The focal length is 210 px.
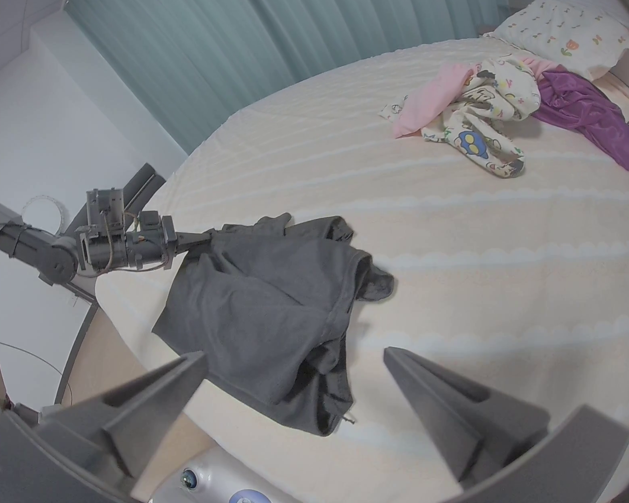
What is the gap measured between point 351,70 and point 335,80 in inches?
5.37

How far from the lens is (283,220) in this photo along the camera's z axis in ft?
0.956

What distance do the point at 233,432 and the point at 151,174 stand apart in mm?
2595

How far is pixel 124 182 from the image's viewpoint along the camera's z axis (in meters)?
1.575

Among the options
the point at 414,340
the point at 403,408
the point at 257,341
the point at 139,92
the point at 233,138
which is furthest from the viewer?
the point at 139,92

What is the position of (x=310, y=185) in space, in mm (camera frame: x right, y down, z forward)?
(-6, -109, 336)

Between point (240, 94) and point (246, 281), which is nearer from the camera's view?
point (246, 281)

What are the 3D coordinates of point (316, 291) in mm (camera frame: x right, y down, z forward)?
(2, 39, 200)

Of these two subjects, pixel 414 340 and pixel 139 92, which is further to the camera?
pixel 139 92

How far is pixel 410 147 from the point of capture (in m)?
0.291

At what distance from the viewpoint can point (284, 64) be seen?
3.880 feet

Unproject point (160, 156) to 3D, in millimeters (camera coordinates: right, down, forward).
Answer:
(-1731, -1096, 1857)

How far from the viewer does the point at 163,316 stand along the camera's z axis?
27.3cm

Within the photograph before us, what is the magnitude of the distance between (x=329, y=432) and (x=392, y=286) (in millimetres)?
135

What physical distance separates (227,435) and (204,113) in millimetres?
2389

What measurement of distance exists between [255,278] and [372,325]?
139 mm

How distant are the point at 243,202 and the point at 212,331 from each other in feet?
0.886

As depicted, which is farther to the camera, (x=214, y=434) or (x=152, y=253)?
(x=152, y=253)

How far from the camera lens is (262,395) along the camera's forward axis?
151mm

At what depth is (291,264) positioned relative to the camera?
226 millimetres

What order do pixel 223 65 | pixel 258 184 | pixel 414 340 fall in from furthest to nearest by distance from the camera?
pixel 223 65
pixel 258 184
pixel 414 340

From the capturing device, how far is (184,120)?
1.734m

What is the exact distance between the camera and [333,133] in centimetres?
41.5
